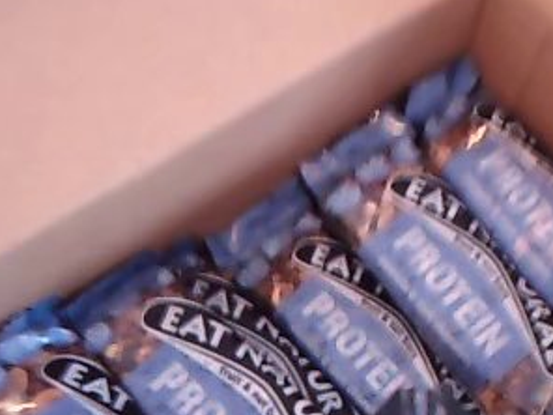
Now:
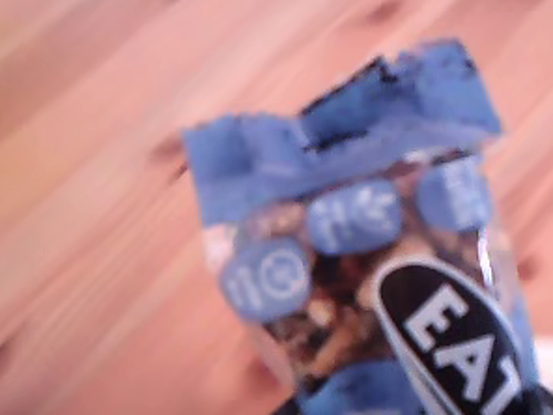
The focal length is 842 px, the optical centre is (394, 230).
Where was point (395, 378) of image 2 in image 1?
moved
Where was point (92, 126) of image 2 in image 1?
out of view
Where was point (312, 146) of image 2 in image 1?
moved
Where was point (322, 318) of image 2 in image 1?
moved
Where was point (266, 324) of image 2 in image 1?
moved
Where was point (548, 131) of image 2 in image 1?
out of view
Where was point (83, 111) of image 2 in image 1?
out of view
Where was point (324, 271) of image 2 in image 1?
moved
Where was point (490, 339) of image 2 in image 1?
moved
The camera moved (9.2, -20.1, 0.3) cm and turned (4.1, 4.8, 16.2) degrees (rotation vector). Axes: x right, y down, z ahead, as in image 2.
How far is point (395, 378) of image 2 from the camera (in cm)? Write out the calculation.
In image 1: it moved, so can't triangulate
Depth by eye ≈ 11.3 cm
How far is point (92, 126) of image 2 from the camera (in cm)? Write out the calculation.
In image 1: out of view, so can't triangulate
Depth by eye ≈ 50.2 cm
